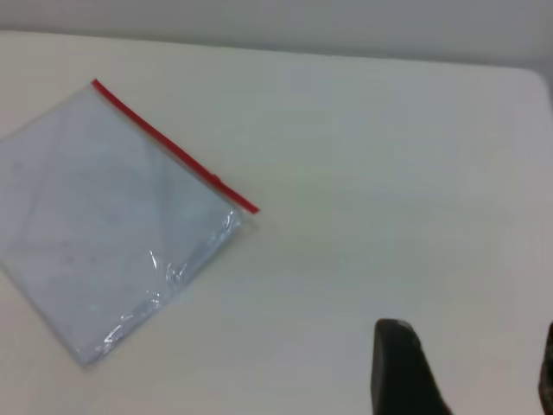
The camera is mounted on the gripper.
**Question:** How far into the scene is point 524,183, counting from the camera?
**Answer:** 602mm

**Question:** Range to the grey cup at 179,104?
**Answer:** Not found

